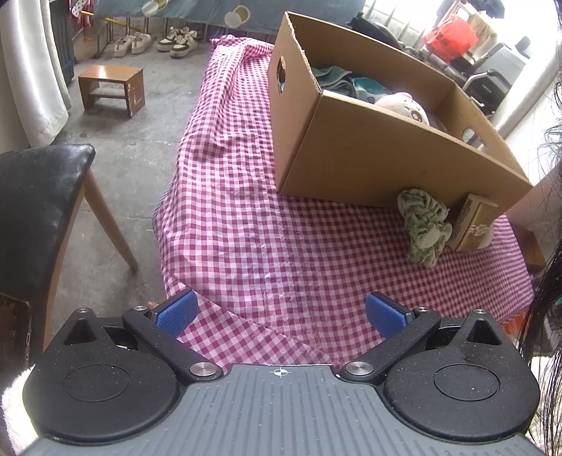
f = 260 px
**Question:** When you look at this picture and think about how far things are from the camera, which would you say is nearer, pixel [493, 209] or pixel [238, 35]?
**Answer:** pixel [493, 209]

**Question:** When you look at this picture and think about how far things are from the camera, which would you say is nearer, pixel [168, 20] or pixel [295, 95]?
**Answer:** pixel [295, 95]

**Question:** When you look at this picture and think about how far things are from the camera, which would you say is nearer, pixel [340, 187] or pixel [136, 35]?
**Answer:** pixel [340, 187]

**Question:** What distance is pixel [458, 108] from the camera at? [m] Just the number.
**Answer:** 0.386

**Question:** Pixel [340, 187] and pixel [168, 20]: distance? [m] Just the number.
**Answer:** 1.788

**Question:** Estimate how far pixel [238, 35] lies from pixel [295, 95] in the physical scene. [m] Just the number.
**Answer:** 1.670

